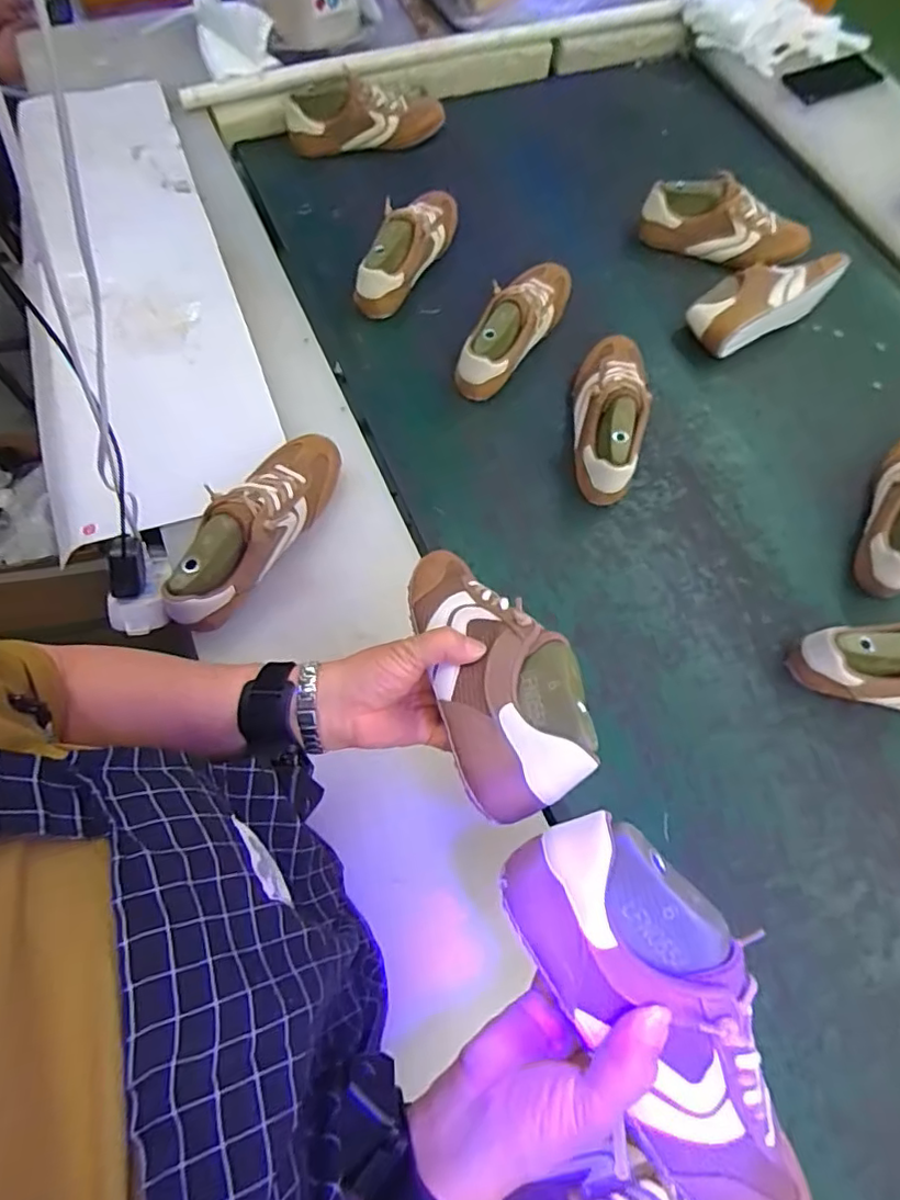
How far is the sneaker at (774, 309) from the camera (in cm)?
84.2
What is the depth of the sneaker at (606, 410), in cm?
75.3
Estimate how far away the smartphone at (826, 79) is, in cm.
103.5
